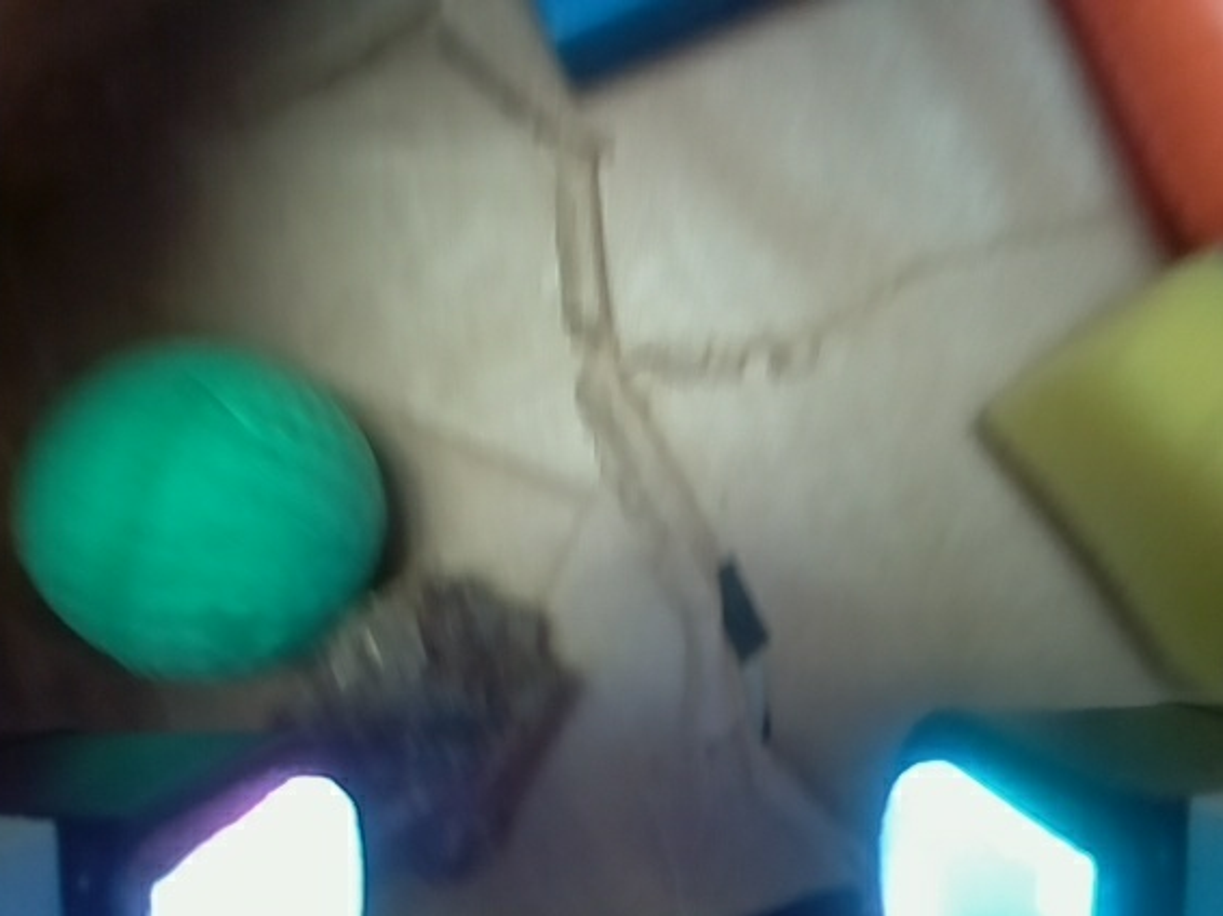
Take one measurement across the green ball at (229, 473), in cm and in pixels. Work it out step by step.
Real size: about 3.8 cm
Opposite edges: (87, 640), (307, 383)
Apparent size = sqrt((307 - 87)^2 + (640 - 383)^2) = 338 px
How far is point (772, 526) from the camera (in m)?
0.101
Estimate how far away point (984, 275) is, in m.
0.096
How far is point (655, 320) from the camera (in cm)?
10.1
